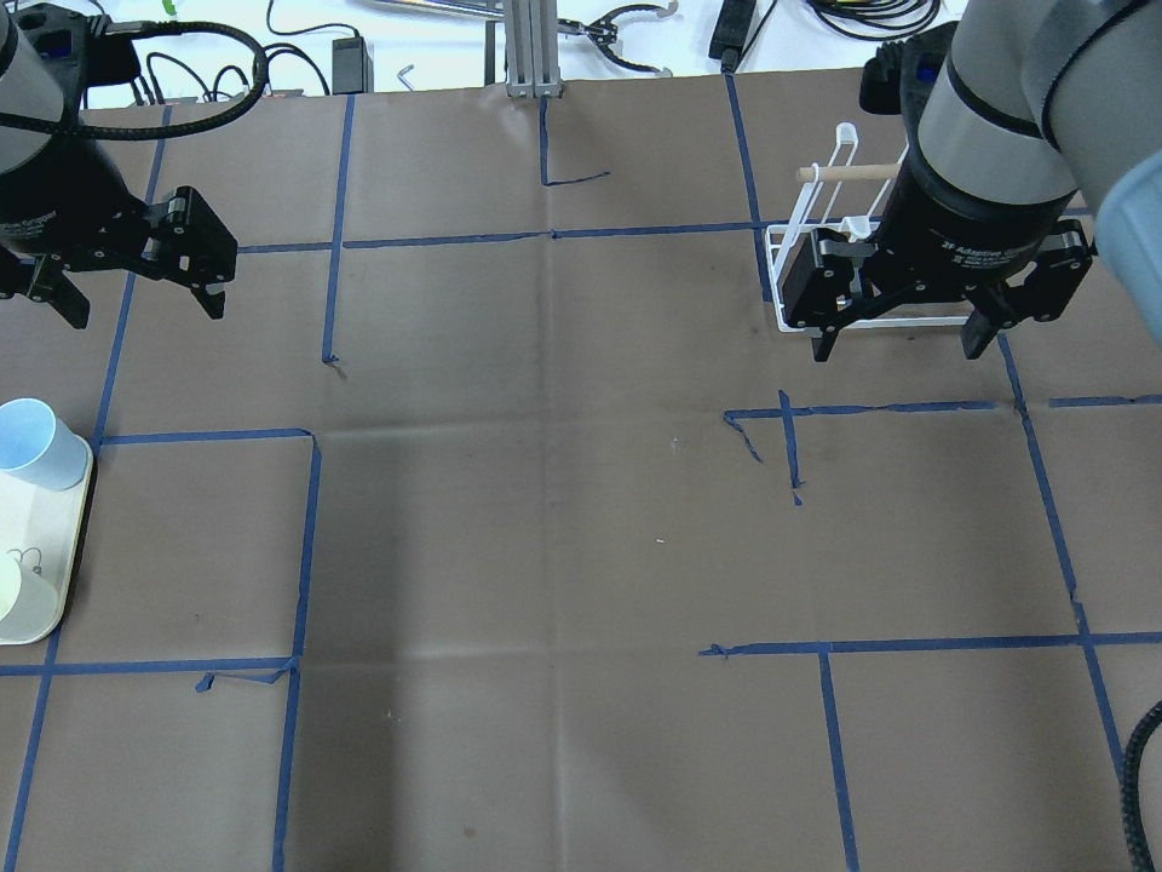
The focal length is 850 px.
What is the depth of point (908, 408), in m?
0.869
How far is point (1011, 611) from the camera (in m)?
0.779
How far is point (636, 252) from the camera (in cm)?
96.6
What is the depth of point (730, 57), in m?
1.163
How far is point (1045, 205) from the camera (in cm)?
38.2
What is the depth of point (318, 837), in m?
0.734
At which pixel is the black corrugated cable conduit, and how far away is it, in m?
(1137, 836), 0.699 m
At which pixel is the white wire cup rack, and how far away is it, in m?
(840, 199), 0.975 m
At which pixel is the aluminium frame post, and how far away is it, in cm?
(531, 66), 102.7 cm
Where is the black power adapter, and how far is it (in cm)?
(351, 64), 121.2 cm
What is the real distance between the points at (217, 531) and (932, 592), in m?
0.701
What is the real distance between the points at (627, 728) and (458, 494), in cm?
27.8
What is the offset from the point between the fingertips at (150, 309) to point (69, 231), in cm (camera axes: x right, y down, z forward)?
1.5, -2.1, -12.7
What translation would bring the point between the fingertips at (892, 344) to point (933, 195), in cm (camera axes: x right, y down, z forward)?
-4.4, -5.3, -14.7
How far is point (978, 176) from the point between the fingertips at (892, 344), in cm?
19.0
